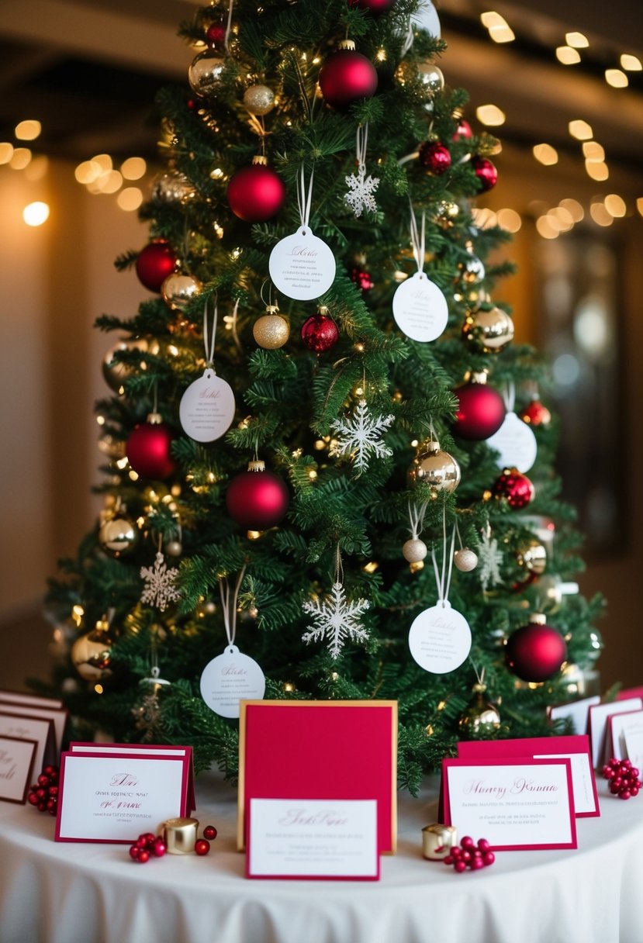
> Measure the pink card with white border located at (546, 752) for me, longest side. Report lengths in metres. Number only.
0.14
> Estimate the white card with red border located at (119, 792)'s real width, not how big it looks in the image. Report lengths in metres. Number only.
0.14
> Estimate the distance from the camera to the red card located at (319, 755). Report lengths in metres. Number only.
1.30
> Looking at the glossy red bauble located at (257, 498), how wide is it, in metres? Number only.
0.07
